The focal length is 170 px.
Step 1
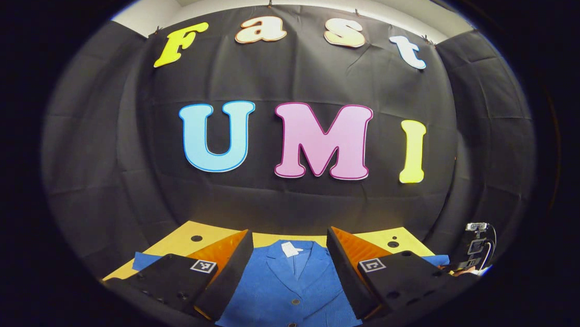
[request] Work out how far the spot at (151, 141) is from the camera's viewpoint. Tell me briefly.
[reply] Close to 62.0 cm.
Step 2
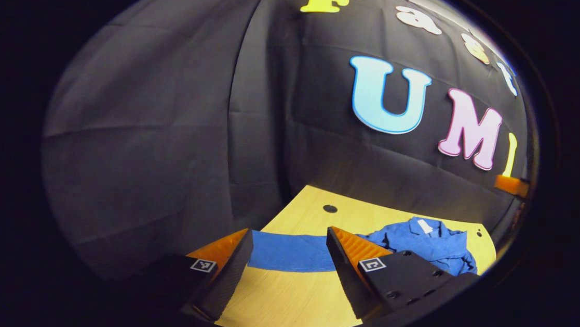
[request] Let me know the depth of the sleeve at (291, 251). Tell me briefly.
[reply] Close to 35.2 cm.
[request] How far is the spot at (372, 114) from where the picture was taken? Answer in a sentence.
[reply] It's roughly 52.9 cm from the lens.
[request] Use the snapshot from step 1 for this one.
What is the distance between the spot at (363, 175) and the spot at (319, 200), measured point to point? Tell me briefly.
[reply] Roughly 20.3 cm.
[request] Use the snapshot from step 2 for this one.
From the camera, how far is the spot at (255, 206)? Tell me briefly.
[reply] Somewhere near 83.2 cm.
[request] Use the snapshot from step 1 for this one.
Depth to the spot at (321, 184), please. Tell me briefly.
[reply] 61.0 cm or so.
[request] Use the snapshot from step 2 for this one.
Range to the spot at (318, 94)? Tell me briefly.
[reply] Approximately 59.4 cm.
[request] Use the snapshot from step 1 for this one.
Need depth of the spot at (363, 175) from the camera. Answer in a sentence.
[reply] The camera is 57.8 cm from the spot at (363, 175).
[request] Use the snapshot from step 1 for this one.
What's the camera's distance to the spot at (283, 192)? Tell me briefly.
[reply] Estimated at 62.4 cm.
